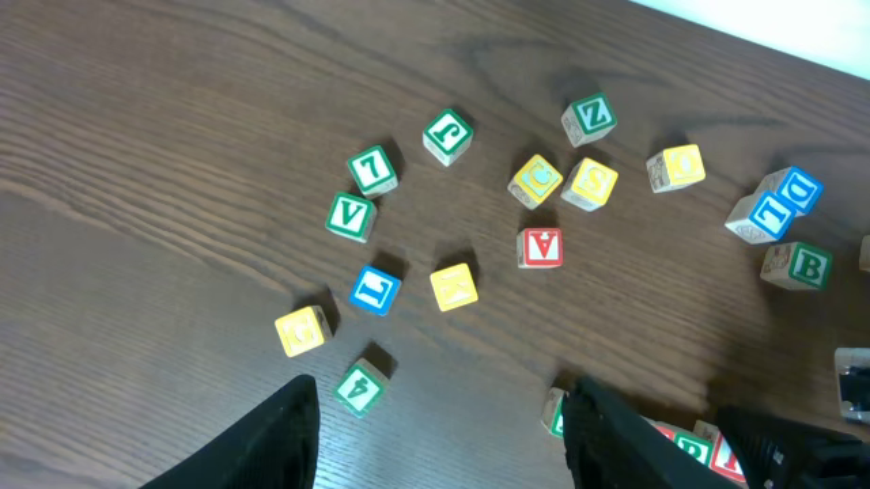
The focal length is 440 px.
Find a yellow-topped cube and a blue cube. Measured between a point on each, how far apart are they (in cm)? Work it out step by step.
Yellow-topped cube: pixel (454, 287), depth ≈ 33.8 cm
Blue cube: pixel (375, 290), depth ≈ 33.7 cm
Gap across the image ≈ 6.0 cm
Depth gap = 33.8 - 33.7 = 0.1 cm
Total distance = √(gap across the image² + depth gap²) = √(6.0² + 0.1²) = 6.0 cm
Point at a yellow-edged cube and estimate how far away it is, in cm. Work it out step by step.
Position in the image: (590, 184)
Edges: (578, 207), (600, 163)
Span in pixels = √((600 - 578)² + (207 - 163)²) = 49 px
Actual span ≈ 3.9 cm
Depth = focal length × actual span / span in pixels = 440 × 3.9 / 49 = 35.0 cm
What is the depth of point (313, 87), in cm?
38.8
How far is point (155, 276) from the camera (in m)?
0.366
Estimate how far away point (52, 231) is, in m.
0.369
